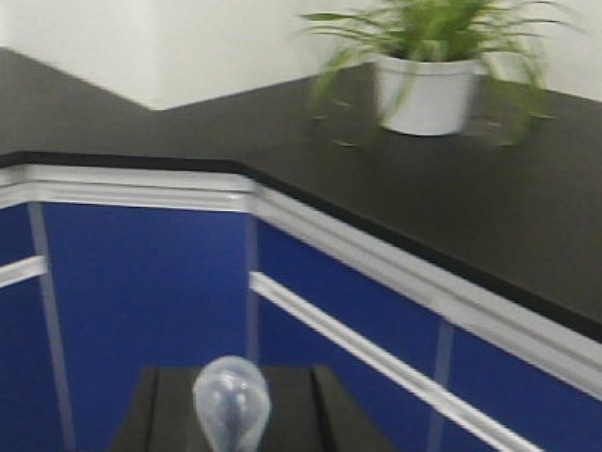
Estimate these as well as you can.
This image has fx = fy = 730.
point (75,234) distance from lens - 1202 mm
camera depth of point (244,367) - 106 mm
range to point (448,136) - 1255 mm
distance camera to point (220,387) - 103 mm
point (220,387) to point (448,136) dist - 1193 mm
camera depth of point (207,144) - 1187 mm
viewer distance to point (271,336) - 1236 mm
